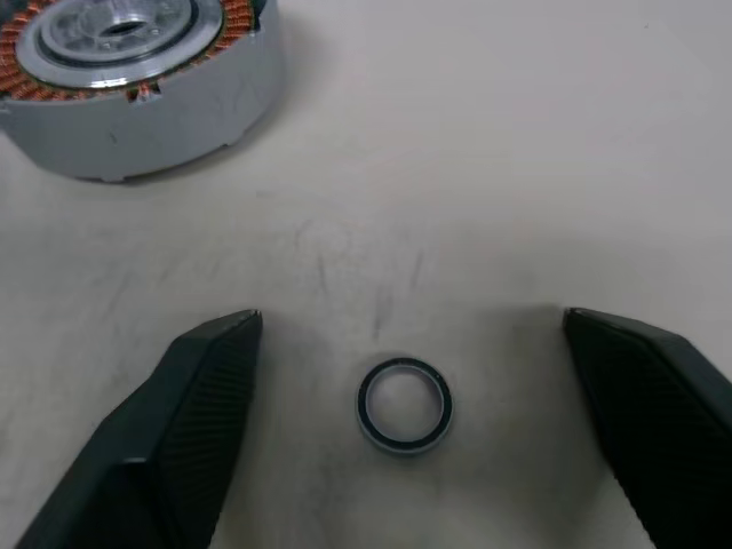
**Let me check the distance from the housing @ (126, 68) to pixel (112, 271).**
roughly 5.3 cm

**How much more depth does pixel (185, 47) have than pixel (336, 486)?**
roughly 3.2 cm

**Between pixel (235, 114) and pixel (459, 297), which is nearer the lens?**
pixel (459, 297)

**Please tell me the depth of the housing @ (126, 68) as seen from the camera.**
roughly 11.5 cm

**Find the distance between pixel (502, 308) and the camera.**
roughly 10.5 cm

**Find the distance between pixel (112, 271) and the camera.**
roughly 11.3 cm

